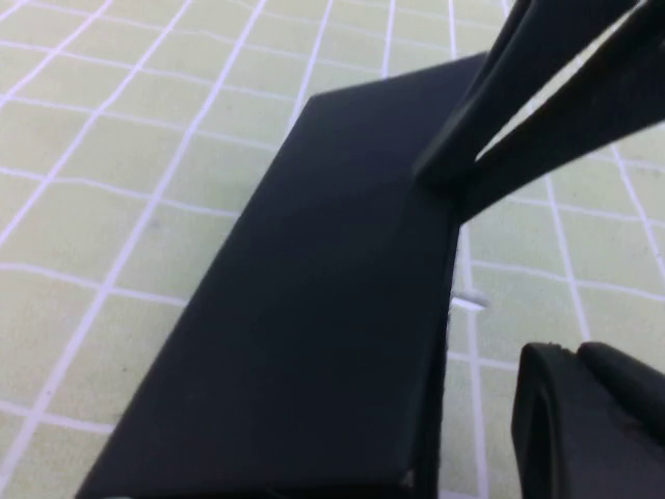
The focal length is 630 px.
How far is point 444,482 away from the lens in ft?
0.56

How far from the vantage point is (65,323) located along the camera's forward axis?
0.616 feet

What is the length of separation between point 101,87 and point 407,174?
188 millimetres

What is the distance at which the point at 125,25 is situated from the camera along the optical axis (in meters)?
0.34

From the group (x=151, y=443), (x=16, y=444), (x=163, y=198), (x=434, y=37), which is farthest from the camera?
(x=434, y=37)

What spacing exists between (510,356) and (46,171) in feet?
0.59

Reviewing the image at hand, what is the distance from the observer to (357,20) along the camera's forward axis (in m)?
0.39

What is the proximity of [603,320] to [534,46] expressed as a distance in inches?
5.76

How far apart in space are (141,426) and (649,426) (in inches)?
3.18

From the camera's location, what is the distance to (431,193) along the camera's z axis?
0.14 metres

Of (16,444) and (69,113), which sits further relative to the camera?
(69,113)

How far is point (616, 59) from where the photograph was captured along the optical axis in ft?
0.36

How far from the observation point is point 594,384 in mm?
92

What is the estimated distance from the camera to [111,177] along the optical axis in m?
0.24

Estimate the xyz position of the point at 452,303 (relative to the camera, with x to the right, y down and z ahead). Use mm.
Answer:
(45, 16, 226)

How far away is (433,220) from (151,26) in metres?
0.26

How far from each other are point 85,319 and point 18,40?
188 millimetres

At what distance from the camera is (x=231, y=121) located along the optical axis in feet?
0.93

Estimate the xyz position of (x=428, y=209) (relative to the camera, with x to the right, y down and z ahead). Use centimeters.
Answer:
(2.2, -1.1, 13.9)

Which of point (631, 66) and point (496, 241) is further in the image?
point (496, 241)

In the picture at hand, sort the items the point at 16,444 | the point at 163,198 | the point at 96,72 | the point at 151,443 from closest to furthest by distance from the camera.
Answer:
the point at 151,443 < the point at 16,444 < the point at 163,198 < the point at 96,72

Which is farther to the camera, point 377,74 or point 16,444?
point 377,74

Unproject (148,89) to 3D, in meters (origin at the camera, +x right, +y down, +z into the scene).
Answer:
(-0.083, -0.077, 0.290)
